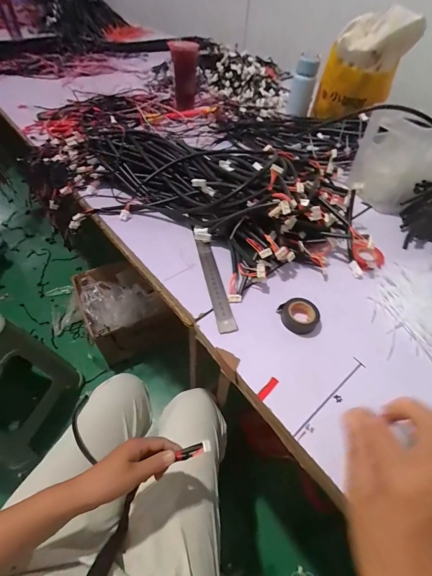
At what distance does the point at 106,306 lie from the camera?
1065 millimetres

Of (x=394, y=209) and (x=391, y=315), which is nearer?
(x=391, y=315)

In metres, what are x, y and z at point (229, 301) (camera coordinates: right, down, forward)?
(0.021, 0.020, 0.409)

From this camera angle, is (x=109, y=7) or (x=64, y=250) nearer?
(x=109, y=7)

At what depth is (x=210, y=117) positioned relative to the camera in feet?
2.63

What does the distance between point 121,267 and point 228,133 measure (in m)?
0.61

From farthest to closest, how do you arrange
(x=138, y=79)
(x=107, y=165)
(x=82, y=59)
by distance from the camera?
1. (x=138, y=79)
2. (x=82, y=59)
3. (x=107, y=165)

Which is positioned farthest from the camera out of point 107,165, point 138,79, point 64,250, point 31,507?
point 64,250

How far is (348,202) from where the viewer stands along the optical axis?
489 millimetres

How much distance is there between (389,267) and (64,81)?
113.5cm

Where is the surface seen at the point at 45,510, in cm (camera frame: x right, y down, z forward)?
(-19.2, 25.1, 30.8)

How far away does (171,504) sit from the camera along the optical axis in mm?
431

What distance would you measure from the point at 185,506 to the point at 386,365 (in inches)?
14.52

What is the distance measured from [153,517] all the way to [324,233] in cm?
53.0

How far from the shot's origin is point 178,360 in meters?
1.14

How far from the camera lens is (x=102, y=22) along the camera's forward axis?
1131mm

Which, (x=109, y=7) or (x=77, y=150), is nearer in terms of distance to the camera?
(x=77, y=150)

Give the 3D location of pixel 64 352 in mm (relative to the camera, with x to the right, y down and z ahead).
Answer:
(-631, 268, 1138)

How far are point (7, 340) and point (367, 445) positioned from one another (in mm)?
834

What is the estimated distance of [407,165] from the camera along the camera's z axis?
1.724 ft

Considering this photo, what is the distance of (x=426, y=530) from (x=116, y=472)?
319mm

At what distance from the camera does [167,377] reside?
1.13 meters

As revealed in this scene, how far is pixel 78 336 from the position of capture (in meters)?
1.17
